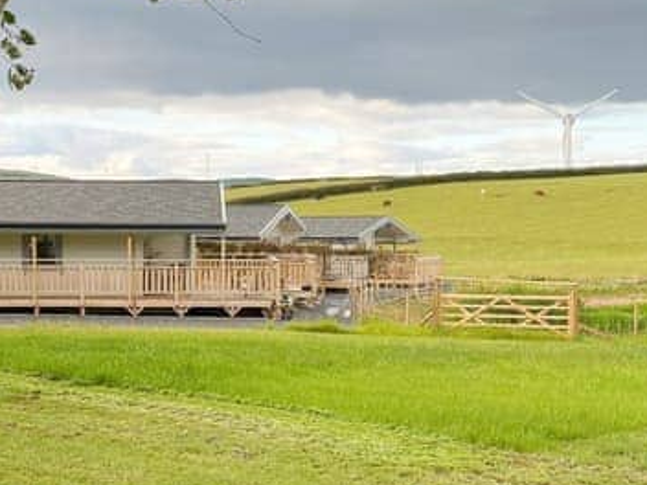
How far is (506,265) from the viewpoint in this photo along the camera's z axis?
7012 cm

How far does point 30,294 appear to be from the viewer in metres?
33.4

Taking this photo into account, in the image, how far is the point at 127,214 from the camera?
115 ft

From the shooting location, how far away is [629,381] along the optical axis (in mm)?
18153

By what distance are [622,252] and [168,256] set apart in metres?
48.7

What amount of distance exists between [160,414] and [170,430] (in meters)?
1.43

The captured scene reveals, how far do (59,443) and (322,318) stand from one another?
23611 mm

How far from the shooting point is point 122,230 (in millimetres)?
34318

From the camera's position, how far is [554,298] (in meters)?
29.1

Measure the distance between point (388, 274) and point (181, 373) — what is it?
108 feet

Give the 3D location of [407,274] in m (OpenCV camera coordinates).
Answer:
(3.67, 1.43, 50.31)

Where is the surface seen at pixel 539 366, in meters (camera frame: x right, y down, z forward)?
(3.74, 2.16, 19.84)

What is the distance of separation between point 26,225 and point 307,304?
10.0 m

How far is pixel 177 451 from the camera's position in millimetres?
11213

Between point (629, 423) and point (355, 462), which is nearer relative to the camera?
point (355, 462)

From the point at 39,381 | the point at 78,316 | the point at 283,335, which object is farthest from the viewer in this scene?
the point at 78,316

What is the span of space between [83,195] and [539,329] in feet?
51.5

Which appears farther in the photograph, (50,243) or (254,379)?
(50,243)

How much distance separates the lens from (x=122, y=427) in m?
12.8

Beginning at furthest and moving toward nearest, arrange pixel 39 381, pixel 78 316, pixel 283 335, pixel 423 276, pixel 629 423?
1. pixel 423 276
2. pixel 78 316
3. pixel 283 335
4. pixel 39 381
5. pixel 629 423

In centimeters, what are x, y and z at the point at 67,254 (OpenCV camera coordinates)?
(-805, 37, 3530)

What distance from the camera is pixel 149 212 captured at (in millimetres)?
35236

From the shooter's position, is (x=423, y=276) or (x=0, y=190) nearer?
(x=0, y=190)
